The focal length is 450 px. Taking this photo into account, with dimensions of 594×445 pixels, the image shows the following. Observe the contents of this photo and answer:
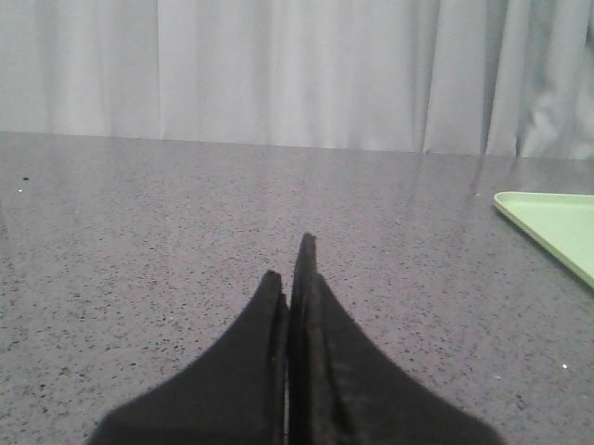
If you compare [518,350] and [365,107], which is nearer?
[518,350]

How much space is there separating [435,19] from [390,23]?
71mm

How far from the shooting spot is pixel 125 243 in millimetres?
384

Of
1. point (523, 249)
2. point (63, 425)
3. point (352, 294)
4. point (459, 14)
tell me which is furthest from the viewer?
point (459, 14)

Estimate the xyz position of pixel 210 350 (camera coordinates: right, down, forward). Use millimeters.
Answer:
(-15, 26, 80)

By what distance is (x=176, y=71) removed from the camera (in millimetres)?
725

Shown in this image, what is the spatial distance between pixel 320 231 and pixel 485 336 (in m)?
0.180

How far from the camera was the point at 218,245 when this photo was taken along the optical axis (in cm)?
38.8

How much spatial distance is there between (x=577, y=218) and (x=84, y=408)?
489mm

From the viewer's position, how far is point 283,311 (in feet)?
0.357

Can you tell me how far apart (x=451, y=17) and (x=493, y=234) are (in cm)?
40.4

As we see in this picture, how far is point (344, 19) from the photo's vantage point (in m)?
0.707

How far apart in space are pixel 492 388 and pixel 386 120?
572 millimetres

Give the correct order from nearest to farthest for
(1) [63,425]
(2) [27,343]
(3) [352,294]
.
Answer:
(1) [63,425], (2) [27,343], (3) [352,294]

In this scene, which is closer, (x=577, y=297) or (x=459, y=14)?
(x=577, y=297)

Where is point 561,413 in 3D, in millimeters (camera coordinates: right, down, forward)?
(130, 104, 226)

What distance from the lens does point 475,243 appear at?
0.418 m

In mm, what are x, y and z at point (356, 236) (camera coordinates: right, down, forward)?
(54, 32, 417)

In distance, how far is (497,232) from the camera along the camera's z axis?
447 millimetres

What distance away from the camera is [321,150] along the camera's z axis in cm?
74.8

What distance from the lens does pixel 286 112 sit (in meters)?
0.756

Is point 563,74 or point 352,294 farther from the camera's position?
point 563,74

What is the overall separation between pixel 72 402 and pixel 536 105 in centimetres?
78.3
